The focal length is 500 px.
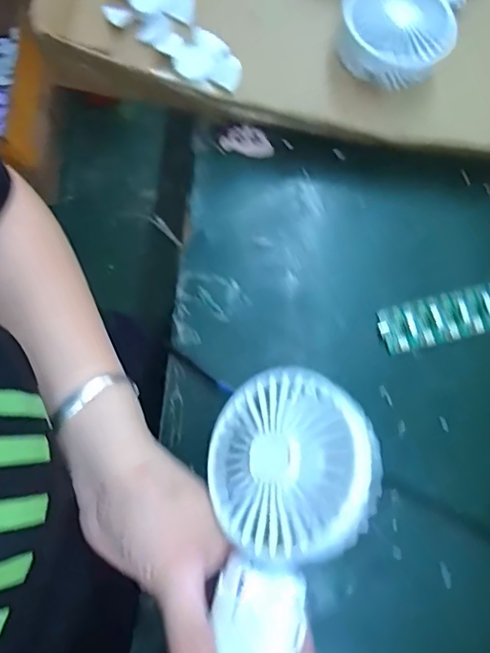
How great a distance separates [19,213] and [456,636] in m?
0.405

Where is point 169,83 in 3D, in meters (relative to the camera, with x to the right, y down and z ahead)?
(-0.057, -0.183, 0.364)

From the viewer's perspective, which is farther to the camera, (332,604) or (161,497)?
(332,604)

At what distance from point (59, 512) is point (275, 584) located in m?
0.114

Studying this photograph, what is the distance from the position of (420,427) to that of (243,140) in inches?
10.36

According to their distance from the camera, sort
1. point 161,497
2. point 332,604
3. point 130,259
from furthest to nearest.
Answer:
point 130,259
point 332,604
point 161,497

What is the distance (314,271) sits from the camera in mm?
389

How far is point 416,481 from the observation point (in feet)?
1.206

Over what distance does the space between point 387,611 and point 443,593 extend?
0.134 feet

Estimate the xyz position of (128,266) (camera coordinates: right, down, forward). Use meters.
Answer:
(-0.262, -0.138, 1.119)

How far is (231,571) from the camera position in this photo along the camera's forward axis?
0.260 m

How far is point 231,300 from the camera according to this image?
0.383 metres

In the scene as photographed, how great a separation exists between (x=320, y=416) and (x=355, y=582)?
16.5 centimetres

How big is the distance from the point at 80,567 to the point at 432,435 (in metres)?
0.250

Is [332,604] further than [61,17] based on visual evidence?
No

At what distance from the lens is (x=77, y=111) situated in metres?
1.153

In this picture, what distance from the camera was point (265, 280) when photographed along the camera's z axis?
387 mm

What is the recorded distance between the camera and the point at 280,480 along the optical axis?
0.830 ft

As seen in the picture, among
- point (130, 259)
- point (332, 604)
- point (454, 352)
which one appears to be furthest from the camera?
point (130, 259)

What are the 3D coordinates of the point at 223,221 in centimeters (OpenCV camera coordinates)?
(-1.7, -8.5, 39.5)

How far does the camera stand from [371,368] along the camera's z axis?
0.377m

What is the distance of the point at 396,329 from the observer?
379 mm

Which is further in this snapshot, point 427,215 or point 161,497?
point 427,215
